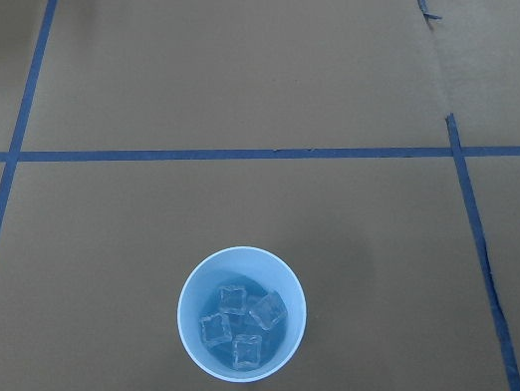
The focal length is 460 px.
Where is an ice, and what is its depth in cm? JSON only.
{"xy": [267, 311], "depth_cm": 32.7}
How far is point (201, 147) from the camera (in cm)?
42.2
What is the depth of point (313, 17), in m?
0.49
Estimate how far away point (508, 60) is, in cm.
47.2
